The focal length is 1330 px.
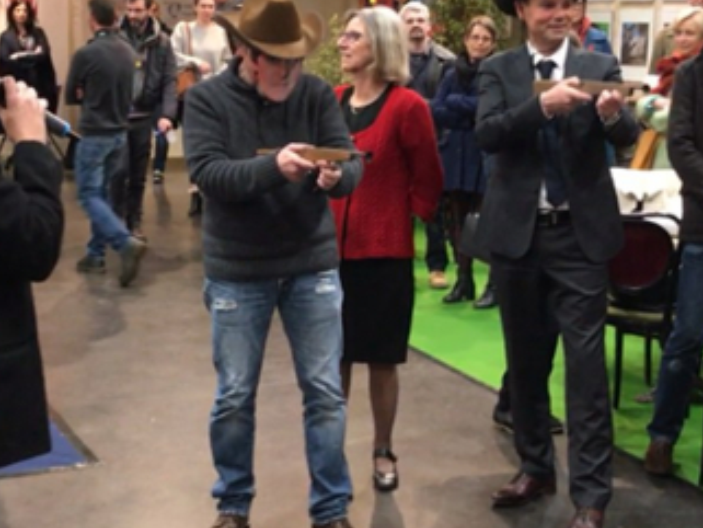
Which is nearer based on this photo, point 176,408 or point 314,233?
point 314,233

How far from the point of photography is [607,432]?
13.6 ft

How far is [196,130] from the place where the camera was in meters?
3.79

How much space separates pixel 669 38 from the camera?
7.41 meters

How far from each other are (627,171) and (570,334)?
202 centimetres

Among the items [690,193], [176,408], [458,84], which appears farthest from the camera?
[458,84]

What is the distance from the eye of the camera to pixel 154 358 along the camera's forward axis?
6349 millimetres

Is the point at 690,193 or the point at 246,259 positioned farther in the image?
the point at 690,193

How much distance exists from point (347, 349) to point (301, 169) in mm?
1073

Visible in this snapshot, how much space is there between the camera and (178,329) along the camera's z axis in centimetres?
692

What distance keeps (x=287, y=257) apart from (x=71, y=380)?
2507mm

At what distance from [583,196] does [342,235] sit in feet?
2.62

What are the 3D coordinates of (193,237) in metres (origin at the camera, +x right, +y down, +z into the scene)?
(-1.16, -0.19, 9.75)

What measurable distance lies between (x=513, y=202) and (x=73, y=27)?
10.7m

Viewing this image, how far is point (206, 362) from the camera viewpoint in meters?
6.28

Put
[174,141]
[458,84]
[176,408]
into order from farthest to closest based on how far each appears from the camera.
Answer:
[174,141]
[458,84]
[176,408]

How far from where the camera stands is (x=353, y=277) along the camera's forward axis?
4418 millimetres

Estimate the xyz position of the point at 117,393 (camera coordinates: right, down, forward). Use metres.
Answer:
(-1.02, 0.56, 5.75)

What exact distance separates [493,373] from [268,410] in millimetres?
1195

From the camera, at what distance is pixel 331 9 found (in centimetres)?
1437

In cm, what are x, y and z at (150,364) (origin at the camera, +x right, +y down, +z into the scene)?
(-95, 47, 623)

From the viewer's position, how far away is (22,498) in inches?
176

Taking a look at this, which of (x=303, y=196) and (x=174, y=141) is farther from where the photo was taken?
(x=174, y=141)
